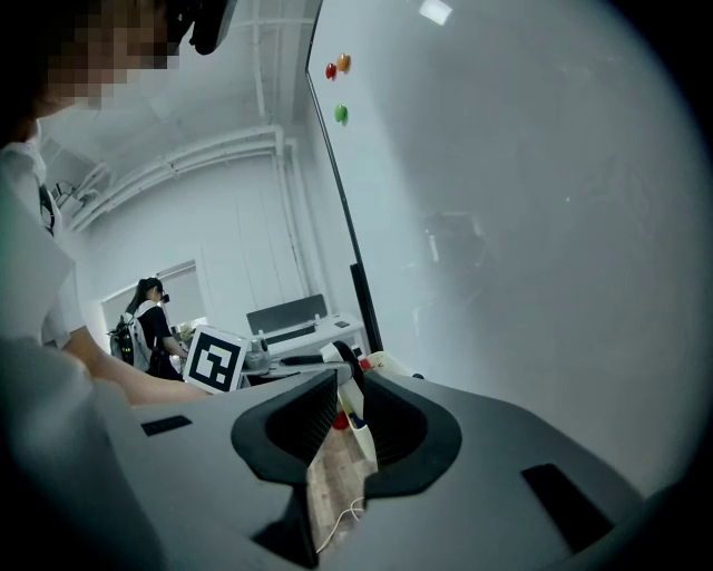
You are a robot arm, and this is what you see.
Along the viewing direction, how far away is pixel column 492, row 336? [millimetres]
92 mm.
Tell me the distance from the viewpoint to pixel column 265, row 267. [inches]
Around 67.4 in.
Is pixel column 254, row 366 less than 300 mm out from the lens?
Yes
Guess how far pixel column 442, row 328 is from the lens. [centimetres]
Estimated at 14.0 cm.
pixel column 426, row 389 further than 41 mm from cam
Yes
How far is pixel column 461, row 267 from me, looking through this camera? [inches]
Looks like 4.2 in.
